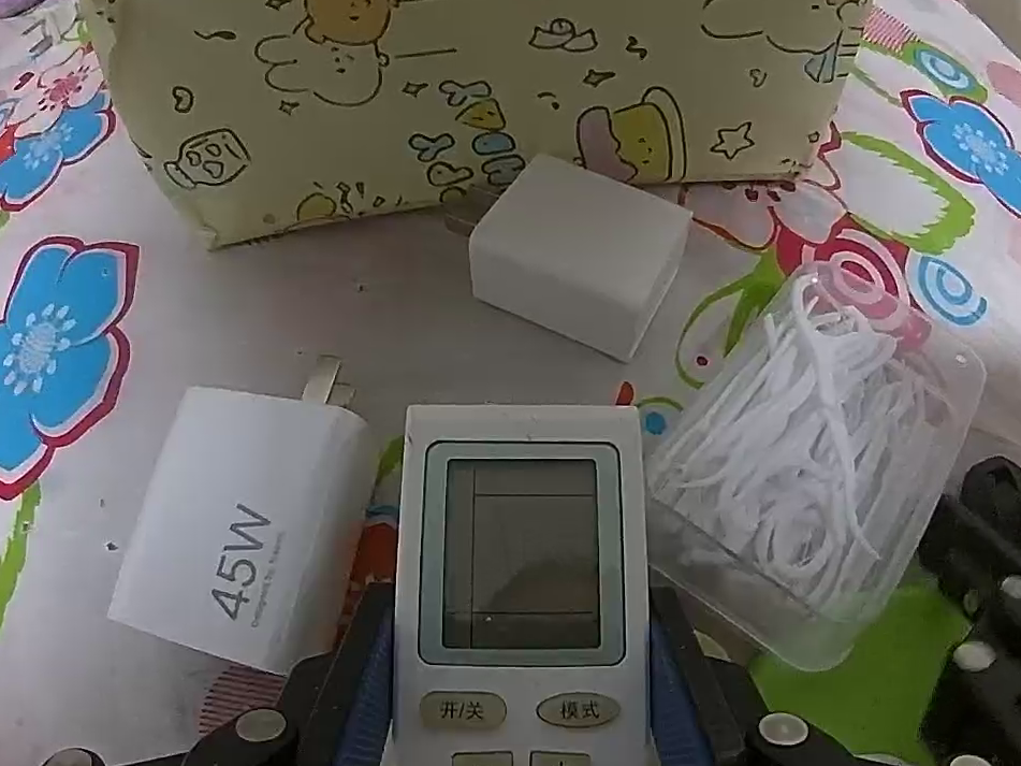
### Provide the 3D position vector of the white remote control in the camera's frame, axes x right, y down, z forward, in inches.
0.0, 1.2, 4.2

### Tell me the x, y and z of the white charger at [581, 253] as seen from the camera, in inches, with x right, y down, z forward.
0.6, -1.6, 6.0

